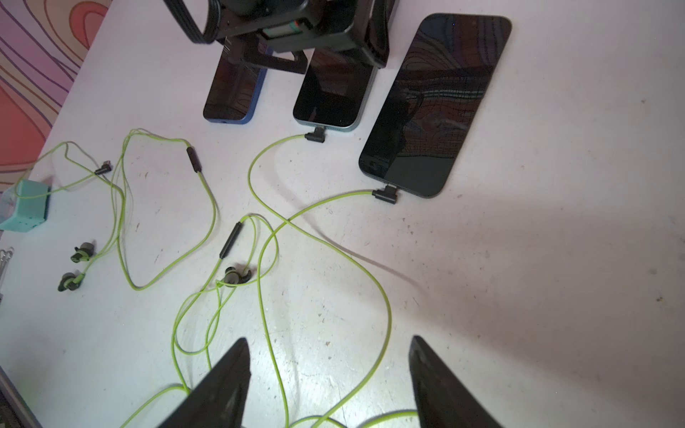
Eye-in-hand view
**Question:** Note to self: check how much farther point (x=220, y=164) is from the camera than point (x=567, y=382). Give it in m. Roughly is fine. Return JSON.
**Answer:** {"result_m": 0.13}

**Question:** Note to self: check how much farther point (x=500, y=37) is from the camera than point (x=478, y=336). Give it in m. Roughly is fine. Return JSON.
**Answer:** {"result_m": 0.03}

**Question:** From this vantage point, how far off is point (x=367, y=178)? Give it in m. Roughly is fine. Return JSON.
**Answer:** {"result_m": 0.21}

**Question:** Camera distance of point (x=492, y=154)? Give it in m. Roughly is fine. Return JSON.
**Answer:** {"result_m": 0.18}

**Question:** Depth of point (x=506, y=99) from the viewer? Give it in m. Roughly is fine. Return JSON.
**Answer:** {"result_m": 0.19}

